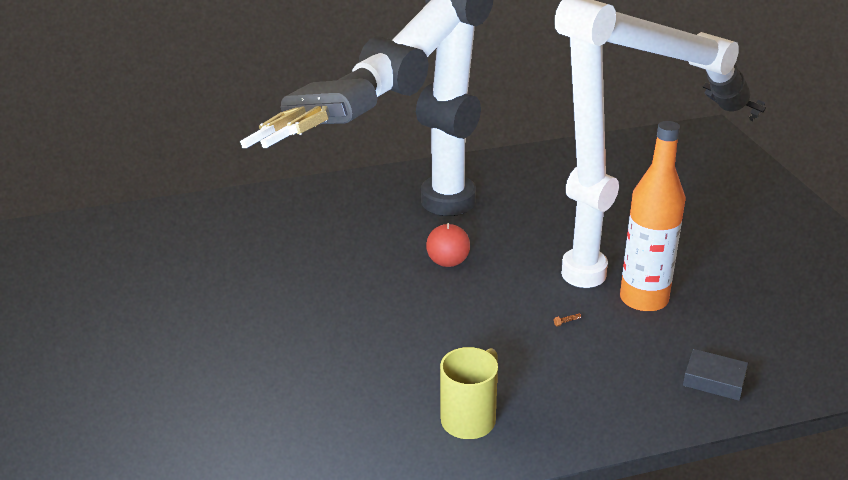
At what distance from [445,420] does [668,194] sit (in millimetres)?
455

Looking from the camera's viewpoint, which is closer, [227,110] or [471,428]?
[471,428]

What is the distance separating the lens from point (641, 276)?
1.45m

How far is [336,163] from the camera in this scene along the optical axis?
125.83 inches

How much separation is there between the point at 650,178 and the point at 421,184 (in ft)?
1.77

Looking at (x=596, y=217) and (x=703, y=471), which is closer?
(x=596, y=217)

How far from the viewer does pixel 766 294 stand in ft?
4.97

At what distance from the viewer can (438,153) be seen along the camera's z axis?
1669mm

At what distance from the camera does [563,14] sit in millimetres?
1263

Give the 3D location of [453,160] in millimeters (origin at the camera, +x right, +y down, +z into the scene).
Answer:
(51, -139, 1672)

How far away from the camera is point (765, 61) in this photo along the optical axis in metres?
3.83

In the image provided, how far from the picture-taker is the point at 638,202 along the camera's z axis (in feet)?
4.58

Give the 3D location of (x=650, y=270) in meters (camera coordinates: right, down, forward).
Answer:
(0.340, 0.046, 1.440)

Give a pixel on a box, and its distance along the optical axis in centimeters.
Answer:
[715, 374], 132.7 centimeters

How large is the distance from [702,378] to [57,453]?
2.856ft

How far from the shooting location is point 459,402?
4.040 ft

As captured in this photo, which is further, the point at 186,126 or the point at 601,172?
the point at 186,126

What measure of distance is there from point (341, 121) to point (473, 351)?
0.38 metres
